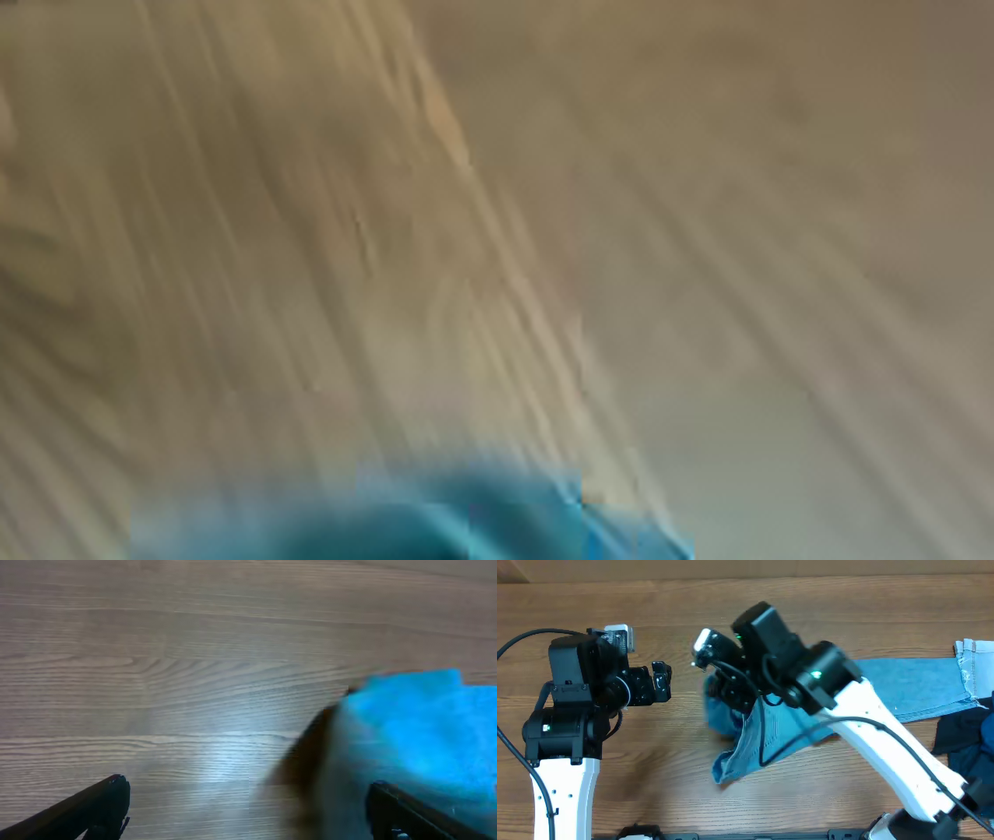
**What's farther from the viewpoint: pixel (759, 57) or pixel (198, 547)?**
pixel (759, 57)

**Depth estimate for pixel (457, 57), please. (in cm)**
approx. 45.9cm

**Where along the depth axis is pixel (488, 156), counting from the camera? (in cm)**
approx. 44.4cm

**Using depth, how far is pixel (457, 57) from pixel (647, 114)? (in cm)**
approx. 7.7cm

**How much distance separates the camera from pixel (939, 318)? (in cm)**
approx. 43.1cm

